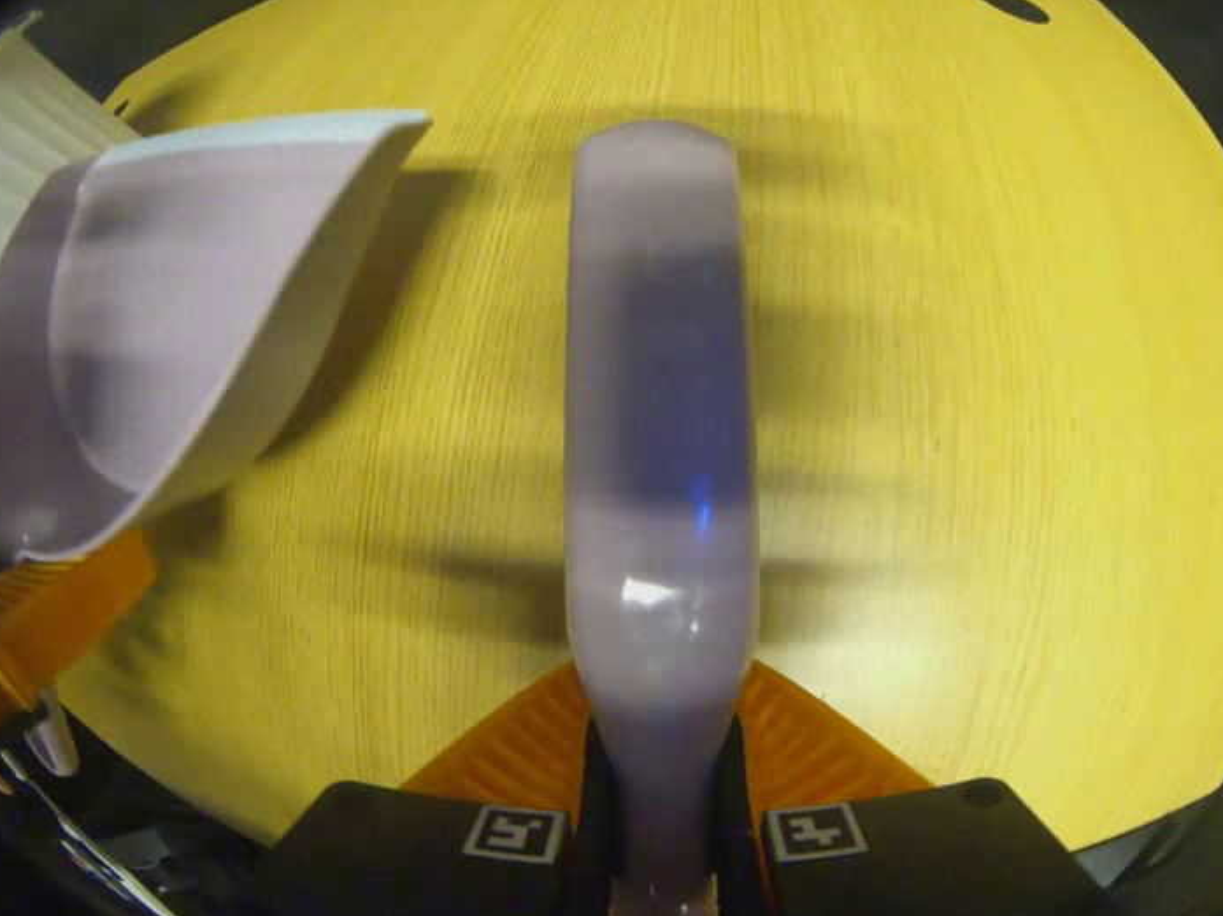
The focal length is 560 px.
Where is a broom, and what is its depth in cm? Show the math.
Location: (655, 416)
Edge pixels: (567, 589), (757, 589)
Apparent span = 757 − 567 = 190 px
True span ≈ 3.4 cm
Distance = focal length × true span / apparent span = 560 × 3.4 / 190 = 10.0 cm
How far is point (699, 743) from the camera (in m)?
0.09
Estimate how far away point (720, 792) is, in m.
0.08
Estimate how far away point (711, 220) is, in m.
0.10
